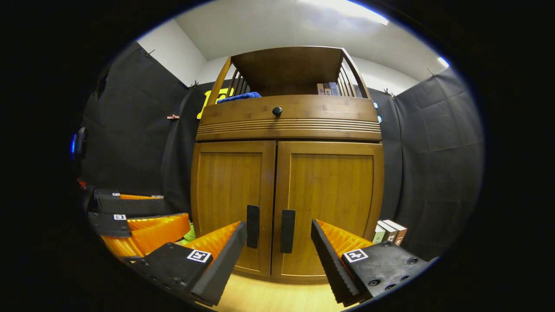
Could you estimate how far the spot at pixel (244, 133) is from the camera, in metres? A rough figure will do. 0.40 metres
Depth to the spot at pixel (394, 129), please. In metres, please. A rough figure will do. 0.86 metres
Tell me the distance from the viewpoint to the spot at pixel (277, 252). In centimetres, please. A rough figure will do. 33 centimetres
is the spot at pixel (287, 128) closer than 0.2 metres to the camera No
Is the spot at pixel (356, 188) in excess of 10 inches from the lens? Yes
